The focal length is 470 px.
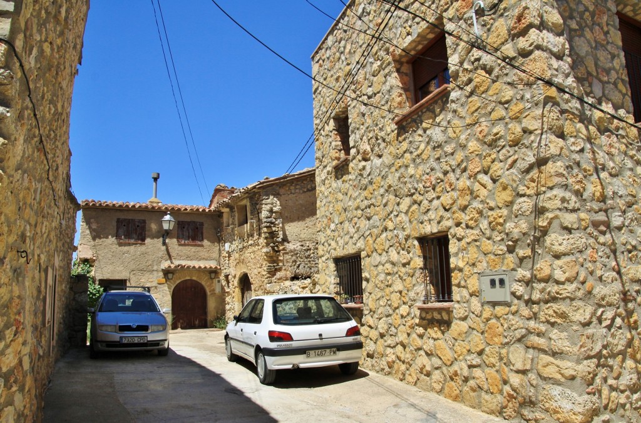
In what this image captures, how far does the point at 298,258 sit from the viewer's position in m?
15.4

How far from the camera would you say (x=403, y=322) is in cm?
690

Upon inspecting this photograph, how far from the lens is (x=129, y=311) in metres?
10.3

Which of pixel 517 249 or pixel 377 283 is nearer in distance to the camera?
pixel 517 249

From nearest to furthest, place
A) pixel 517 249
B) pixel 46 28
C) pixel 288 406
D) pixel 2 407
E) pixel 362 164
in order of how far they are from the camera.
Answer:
pixel 2 407
pixel 46 28
pixel 517 249
pixel 288 406
pixel 362 164

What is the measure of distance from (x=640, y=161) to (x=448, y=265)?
8.32ft

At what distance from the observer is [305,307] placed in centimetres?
755

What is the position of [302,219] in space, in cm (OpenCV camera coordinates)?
(-62, 28, 1588)

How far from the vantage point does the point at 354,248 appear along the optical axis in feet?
27.8

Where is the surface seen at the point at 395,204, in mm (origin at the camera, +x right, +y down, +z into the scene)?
(1155, -101, 7215)

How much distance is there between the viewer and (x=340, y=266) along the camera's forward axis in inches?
368

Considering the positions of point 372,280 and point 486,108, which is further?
point 372,280

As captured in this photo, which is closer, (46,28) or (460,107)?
(46,28)

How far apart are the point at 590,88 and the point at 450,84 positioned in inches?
62.7

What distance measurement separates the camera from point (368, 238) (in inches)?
316

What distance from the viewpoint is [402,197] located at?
23.2 ft

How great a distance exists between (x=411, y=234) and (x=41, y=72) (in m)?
4.86

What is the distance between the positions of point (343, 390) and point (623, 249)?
13.0ft

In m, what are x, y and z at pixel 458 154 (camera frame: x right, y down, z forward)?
(1.72, -0.71, 5.88)

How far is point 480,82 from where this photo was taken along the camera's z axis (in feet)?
18.3

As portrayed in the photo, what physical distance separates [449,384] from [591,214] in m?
2.65

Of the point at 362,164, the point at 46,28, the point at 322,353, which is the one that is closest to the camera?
the point at 46,28

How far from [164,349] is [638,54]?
9925 millimetres
